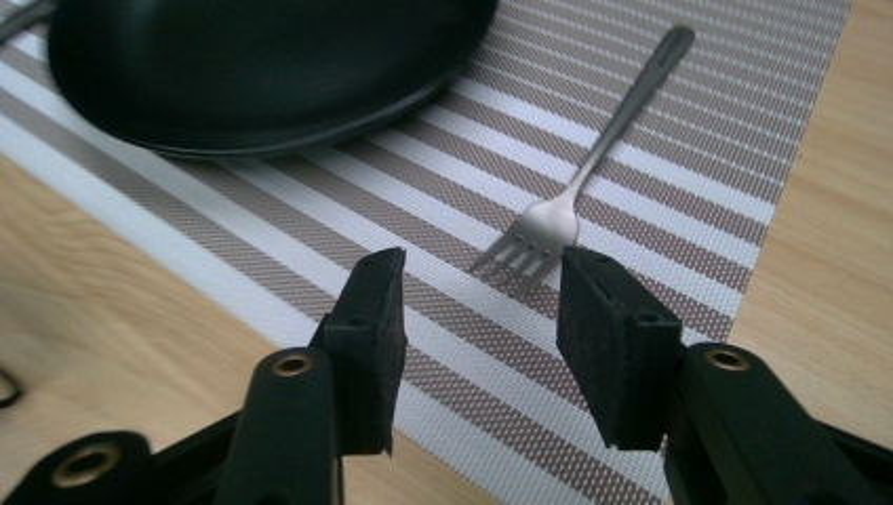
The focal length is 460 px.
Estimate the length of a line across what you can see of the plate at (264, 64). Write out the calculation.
Physical size ≈ 17.0 cm
Edges: (53, 77), (453, 77)
Apparent size = 453 - 53 = 400 px
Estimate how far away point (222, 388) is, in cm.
15.7
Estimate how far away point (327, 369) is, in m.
0.066
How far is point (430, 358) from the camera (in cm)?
15.9
